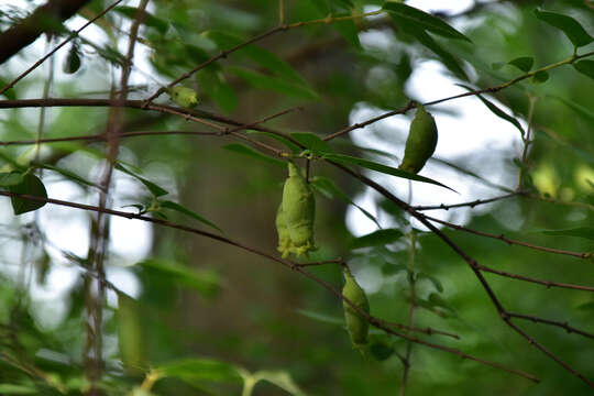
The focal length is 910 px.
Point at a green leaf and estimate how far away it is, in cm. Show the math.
Position in the image: (381, 168)
Opposite edges: (325, 154), (455, 191)
Size in the image = √((455 − 325)² + (191 − 154)²) = 135 px
Real size ≈ 8.4 cm
Distance from the camera = focal length × real size / size in the image = 910 × 8.4 / 135 = 56.6 cm
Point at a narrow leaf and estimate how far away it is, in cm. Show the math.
Position in the image: (199, 371)
Opposite edges: (154, 369), (238, 373)
Size in the image = √((238 − 154)² + (373 − 369)²) = 84 px
Real size ≈ 5.6 cm
Distance from the camera = focal length × real size / size in the image = 910 × 5.6 / 84 = 60.7 cm
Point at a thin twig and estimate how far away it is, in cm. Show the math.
Position in the image: (470, 264)
Opposite edges: (327, 161), (593, 385)
Size in the image = √((593 − 327)² + (385 − 161)²) = 348 px
Real size ≈ 23.7 cm
Distance from the camera = focal length × real size / size in the image = 910 × 23.7 / 348 = 62.0 cm
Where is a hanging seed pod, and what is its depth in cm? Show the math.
Position in the image: (298, 211)
Opposite edges: (293, 163), (303, 253)
Size in the image = √((303 − 293)² + (253 − 163)²) = 91 px
Real size ≈ 5.7 cm
Distance from the camera = focal length × real size / size in the image = 910 × 5.7 / 91 = 57.0 cm
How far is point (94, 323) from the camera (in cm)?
47.6
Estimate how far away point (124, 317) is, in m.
0.681
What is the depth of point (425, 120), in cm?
58.7
